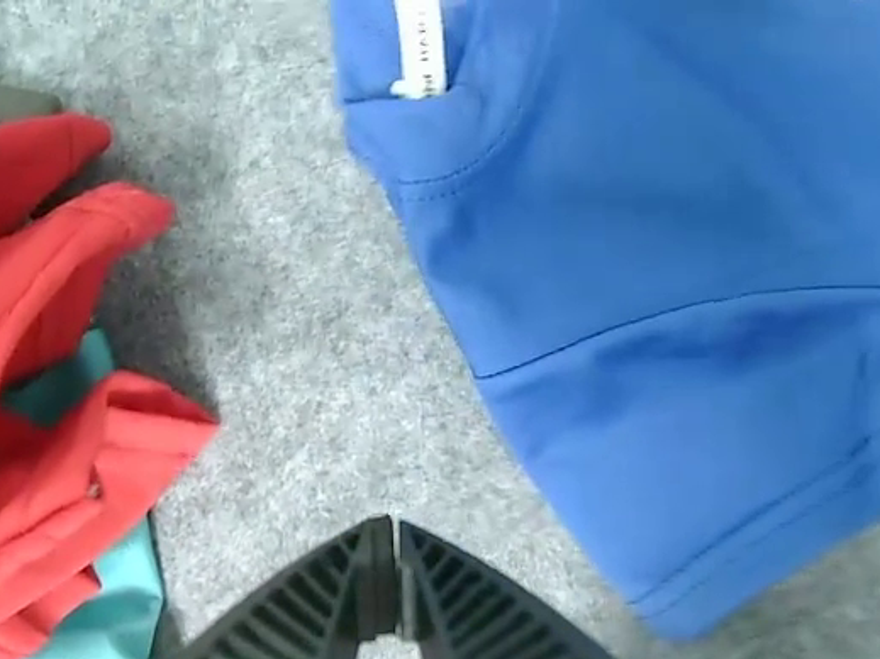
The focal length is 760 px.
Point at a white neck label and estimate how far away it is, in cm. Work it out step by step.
Location: (421, 38)
Endpoints: (401, 49), (443, 49)
Span in pixels = 443 − 401 = 42 px
Real span ≈ 1.1 cm
Distance from the camera = focal length × real span / span in pixels = 760 × 1.1 / 42 = 19.9 cm
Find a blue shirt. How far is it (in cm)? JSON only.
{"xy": [692, 219], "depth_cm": 21.7}
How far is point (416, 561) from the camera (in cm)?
11.9
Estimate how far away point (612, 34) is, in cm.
21.3
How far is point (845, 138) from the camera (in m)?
0.212
